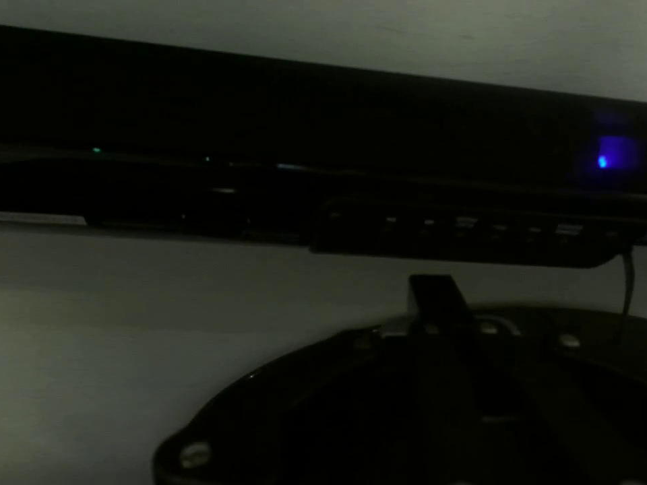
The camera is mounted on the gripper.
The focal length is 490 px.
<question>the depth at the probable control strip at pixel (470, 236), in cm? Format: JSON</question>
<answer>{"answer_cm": 17.2}</answer>
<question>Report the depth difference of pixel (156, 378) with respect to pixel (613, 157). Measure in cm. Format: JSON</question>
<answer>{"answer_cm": 9.9}</answer>
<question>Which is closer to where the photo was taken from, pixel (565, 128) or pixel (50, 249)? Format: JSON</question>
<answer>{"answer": "pixel (565, 128)"}</answer>
